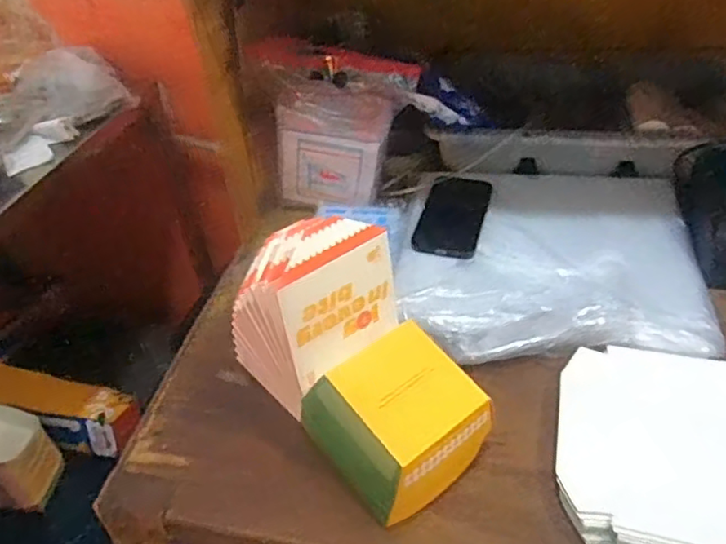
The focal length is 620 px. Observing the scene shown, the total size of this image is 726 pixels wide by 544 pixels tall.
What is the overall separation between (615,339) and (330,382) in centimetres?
28.6

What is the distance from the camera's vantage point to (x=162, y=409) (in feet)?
1.91

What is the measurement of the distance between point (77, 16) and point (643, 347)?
1084 millimetres

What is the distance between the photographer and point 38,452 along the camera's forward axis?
118.3cm

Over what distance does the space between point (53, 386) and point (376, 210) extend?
0.83m

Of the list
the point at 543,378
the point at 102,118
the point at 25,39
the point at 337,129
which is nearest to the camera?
the point at 543,378

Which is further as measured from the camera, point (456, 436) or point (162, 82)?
point (162, 82)

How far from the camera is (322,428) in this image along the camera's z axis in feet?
1.58

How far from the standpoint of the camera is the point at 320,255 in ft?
1.50

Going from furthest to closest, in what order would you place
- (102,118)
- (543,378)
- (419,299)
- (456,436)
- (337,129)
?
(102,118)
(337,129)
(419,299)
(543,378)
(456,436)

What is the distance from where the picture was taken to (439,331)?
1.976 feet

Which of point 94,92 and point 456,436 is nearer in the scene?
point 456,436

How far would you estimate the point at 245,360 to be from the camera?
57.7 cm

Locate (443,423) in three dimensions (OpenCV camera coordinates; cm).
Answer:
(5.8, 11.0, 45.5)

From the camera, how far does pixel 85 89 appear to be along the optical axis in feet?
3.29

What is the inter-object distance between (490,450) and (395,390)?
0.12 metres

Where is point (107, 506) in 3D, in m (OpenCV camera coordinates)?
(-0.219, 0.201, 0.525)

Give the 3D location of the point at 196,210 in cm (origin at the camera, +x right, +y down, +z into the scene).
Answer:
(-39.8, -14.6, 145.3)

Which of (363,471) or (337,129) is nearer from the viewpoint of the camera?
(363,471)

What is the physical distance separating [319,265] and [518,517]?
251 millimetres

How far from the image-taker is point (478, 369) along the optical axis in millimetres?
582

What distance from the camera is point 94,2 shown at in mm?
1098

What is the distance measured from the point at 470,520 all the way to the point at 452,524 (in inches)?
0.59
